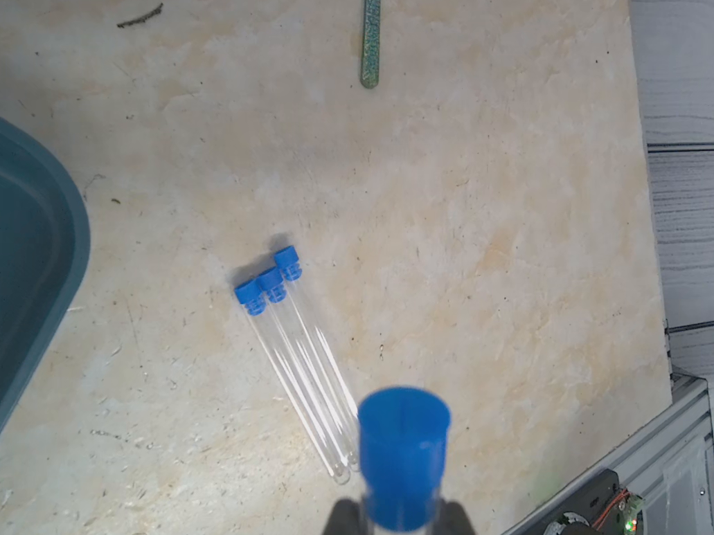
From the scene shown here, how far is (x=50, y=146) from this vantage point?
261 mm

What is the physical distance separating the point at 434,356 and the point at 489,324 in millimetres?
66

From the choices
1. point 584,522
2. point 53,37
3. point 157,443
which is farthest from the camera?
point 584,522

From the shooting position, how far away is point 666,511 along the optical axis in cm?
57.4

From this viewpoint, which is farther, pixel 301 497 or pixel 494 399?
pixel 494 399

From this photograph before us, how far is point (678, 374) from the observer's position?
63.4 centimetres

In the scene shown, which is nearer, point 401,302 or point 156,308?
point 156,308

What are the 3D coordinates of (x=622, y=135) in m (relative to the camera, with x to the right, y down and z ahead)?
(0.304, -0.140, 0.509)

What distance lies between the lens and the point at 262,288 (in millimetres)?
313

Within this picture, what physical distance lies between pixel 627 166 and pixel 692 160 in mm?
107

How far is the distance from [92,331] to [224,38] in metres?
0.186

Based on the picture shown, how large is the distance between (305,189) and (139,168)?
4.17 inches

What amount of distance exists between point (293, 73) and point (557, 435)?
0.410m

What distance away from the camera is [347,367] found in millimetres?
355

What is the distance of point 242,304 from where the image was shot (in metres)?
0.314

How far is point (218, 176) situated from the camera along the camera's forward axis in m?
0.304

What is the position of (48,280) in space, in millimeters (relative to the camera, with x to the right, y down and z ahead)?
(-164, 6, 258)

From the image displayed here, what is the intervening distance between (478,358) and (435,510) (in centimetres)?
35.2

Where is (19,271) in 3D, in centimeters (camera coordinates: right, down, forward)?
(-17.7, 0.2, 25.6)

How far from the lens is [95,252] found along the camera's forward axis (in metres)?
0.274

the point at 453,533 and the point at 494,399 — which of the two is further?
the point at 494,399

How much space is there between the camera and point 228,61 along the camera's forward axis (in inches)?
11.97

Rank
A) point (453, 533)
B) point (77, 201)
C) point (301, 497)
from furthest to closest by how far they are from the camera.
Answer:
point (301, 497) > point (77, 201) > point (453, 533)
